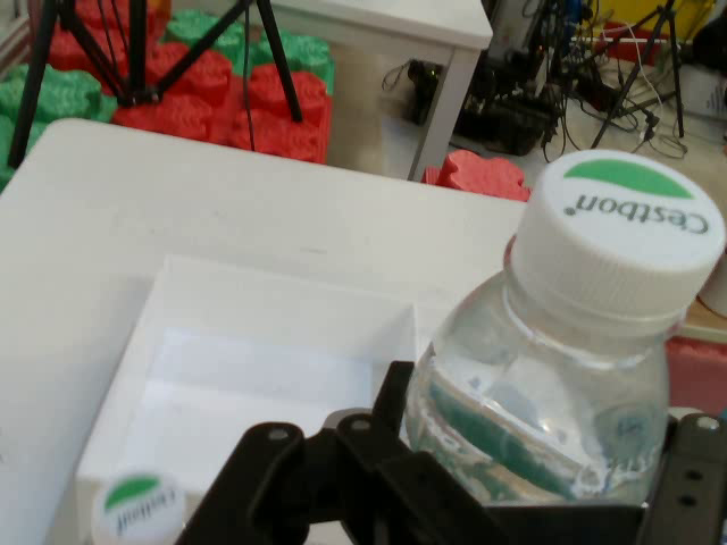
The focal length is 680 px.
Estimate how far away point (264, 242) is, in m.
0.681
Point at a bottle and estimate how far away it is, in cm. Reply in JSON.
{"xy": [140, 510], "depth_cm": 24.0}
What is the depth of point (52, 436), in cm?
47.3
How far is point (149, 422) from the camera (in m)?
0.495
